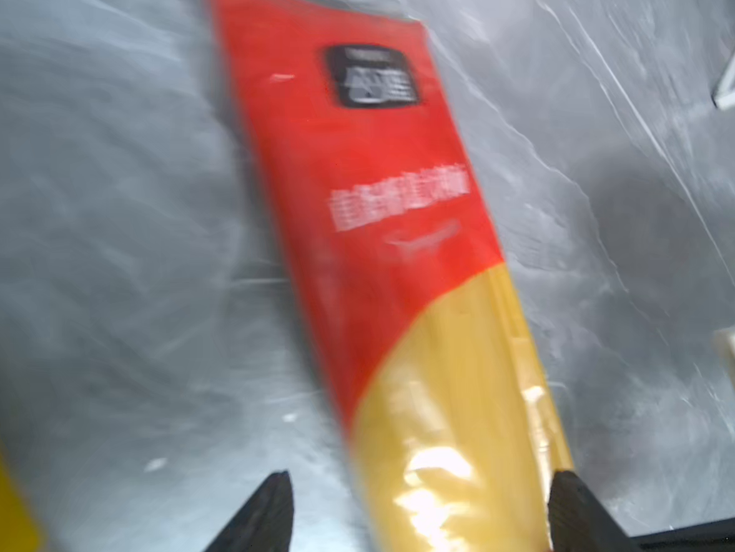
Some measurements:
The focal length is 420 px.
What's the straight distance from the surface at (x=72, y=394) over to the surface at (x=77, y=235)?
1) 16.2 cm
2) 32.1 cm
3) 4.1 cm
4) 8.2 cm
-> 3
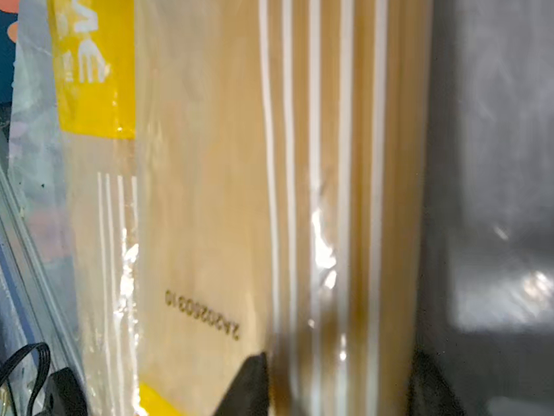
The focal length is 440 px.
What's the straight distance from the surface at (x=181, y=101) over to the surface at (x=314, y=175)?
1) 4.9 cm
2) 2.2 cm
3) 0.5 cm
4) 1.0 cm
-> 1
